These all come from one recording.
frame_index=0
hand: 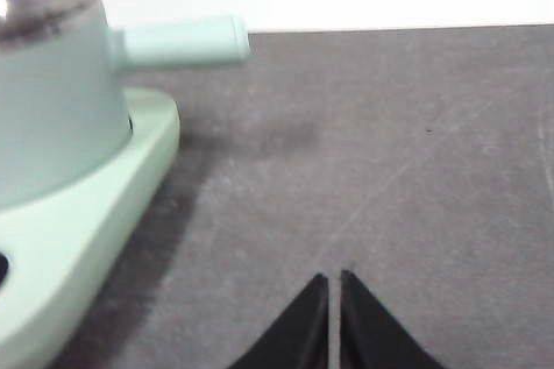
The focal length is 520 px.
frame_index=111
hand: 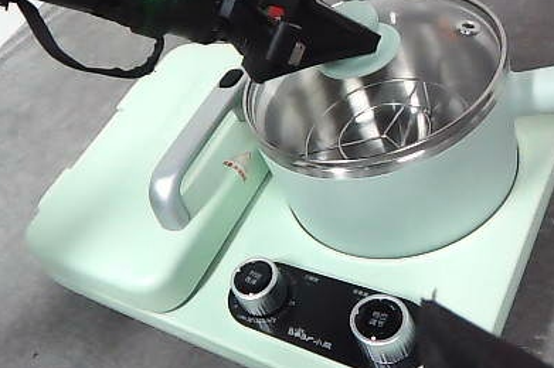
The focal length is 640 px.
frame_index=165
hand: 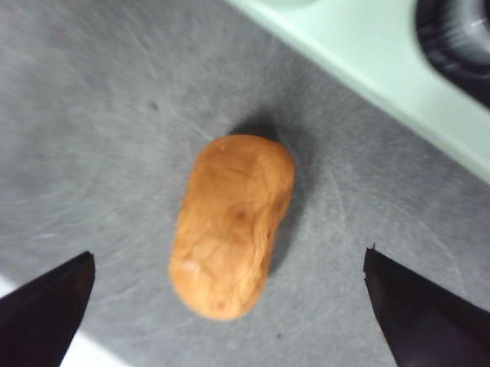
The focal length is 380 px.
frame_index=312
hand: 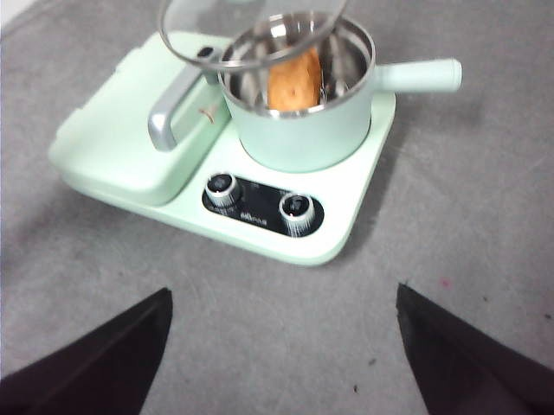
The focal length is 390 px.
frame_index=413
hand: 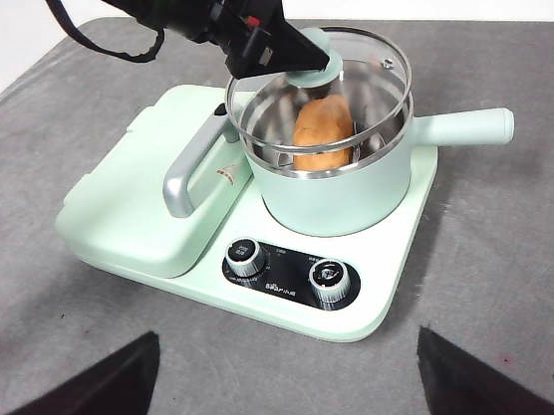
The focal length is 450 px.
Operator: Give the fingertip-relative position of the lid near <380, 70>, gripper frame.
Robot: right 3 inches / up 3 inches / forward 13 inches
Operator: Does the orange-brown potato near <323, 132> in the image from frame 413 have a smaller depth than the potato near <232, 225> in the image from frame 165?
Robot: no
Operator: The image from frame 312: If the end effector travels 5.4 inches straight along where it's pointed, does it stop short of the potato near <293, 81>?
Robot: yes
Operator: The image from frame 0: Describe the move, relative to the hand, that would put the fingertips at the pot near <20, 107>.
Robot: left 6 inches / up 0 inches / forward 6 inches
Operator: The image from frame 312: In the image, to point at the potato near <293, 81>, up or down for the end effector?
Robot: up
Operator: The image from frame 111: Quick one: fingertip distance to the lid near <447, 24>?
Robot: roughly 13 inches
